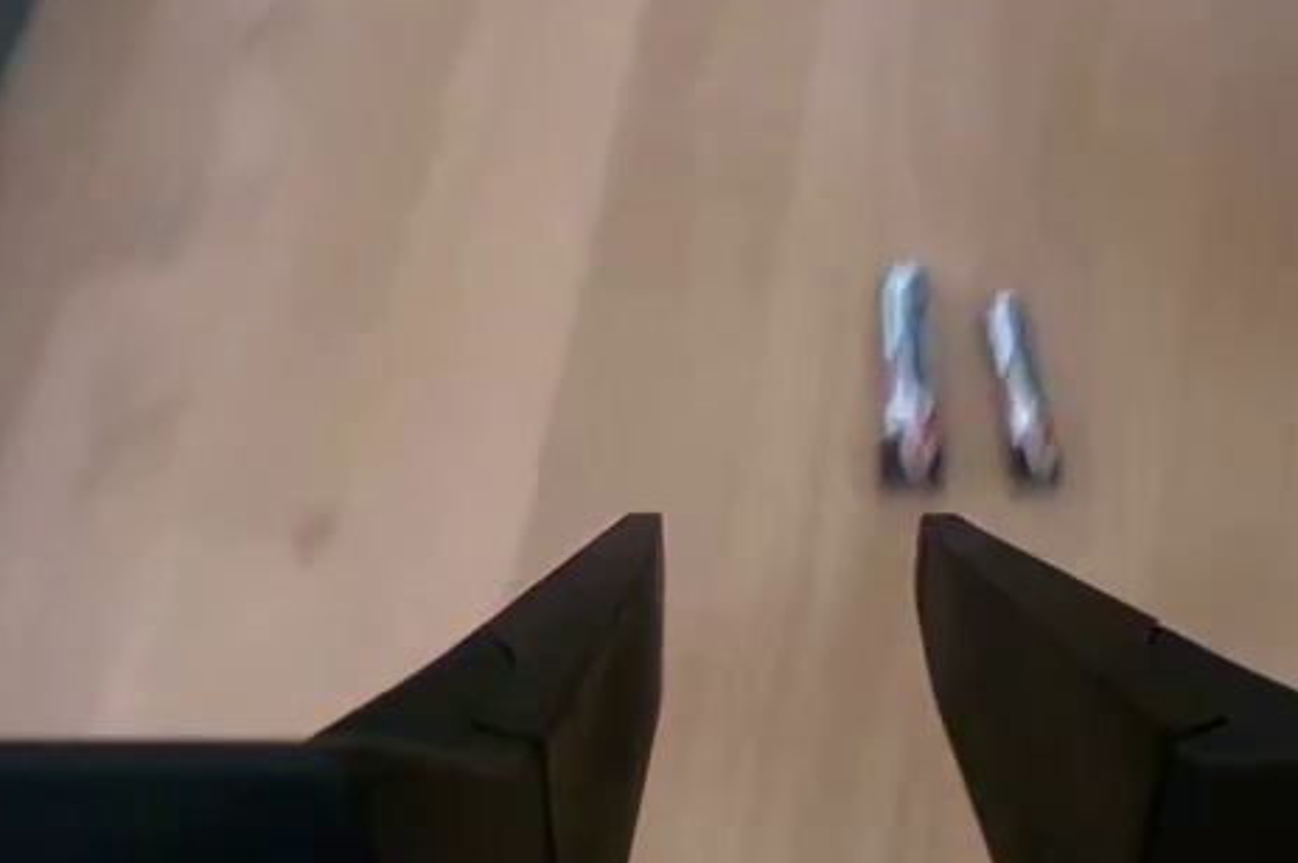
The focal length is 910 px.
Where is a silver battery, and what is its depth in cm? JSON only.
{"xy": [1033, 444], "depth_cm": 20.8}
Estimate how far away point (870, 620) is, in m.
0.208
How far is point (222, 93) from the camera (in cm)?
25.2
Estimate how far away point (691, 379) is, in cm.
22.3
